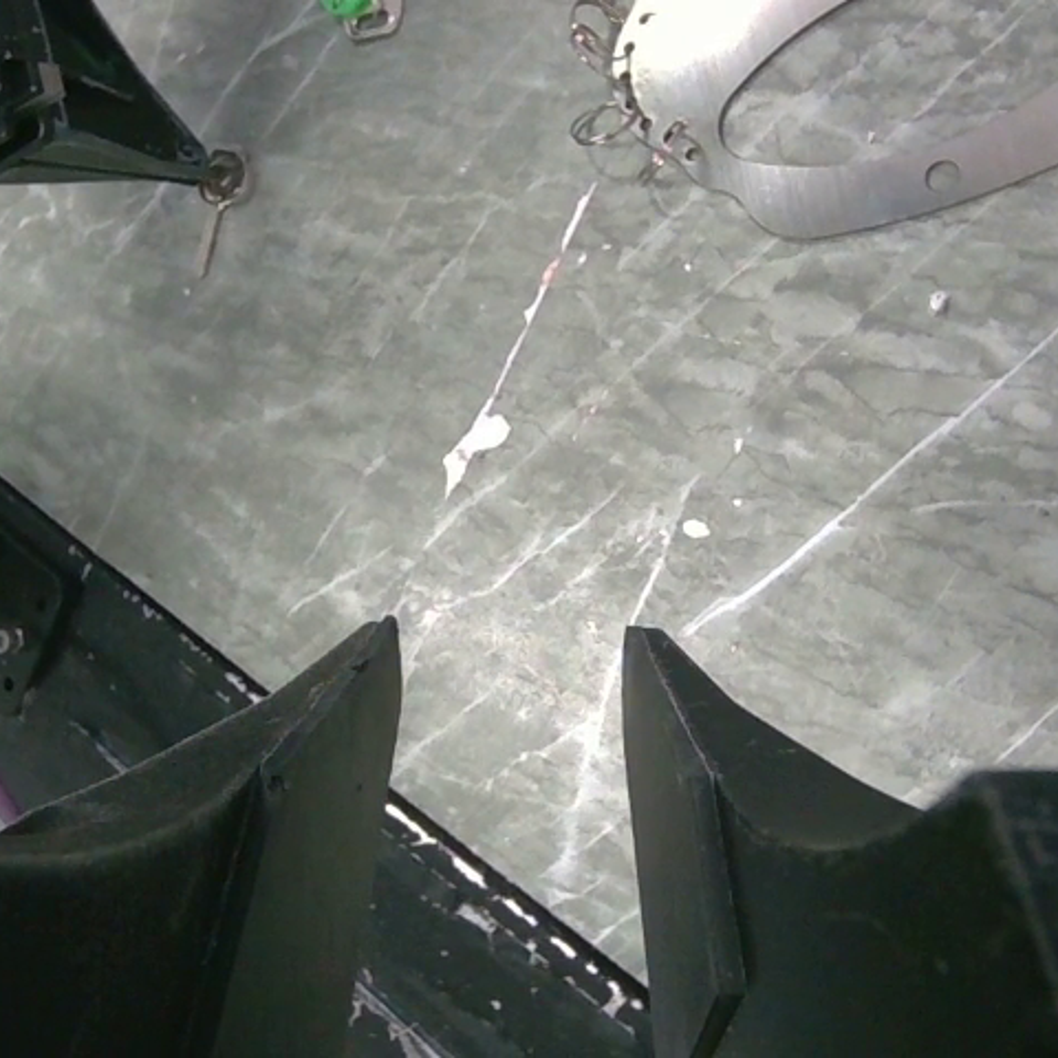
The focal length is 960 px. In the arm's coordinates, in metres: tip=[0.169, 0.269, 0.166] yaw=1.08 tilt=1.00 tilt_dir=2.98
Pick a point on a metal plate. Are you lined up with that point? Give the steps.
Metal plate: at (697, 45)
Where the gripper would land if lowered vertically: (762, 613)
Offset right in the image: about -0.017 m
Offset up in the image: about 0.178 m
Image right, in the arm's axes = (cos(yaw), sin(yaw)) = (cos(1.08), sin(1.08)) = (0.471, 0.882)
Image up, in the arm's axes = (-sin(yaw), cos(yaw)) = (-0.882, 0.471)
Move = offset right * image right + offset up * image up = -0.017 * (0.471, 0.882) + 0.178 * (-0.882, 0.471) = (-0.165, 0.069) m
Goal = tip + move = (0.169, 0.269) + (-0.165, 0.069) = (0.004, 0.338) m
Length of the move = sqrt((-0.165)^2 + 0.069^2) = 0.179 m
Lined up (within 0.02 m)? 0.179 >= 0.02, so no
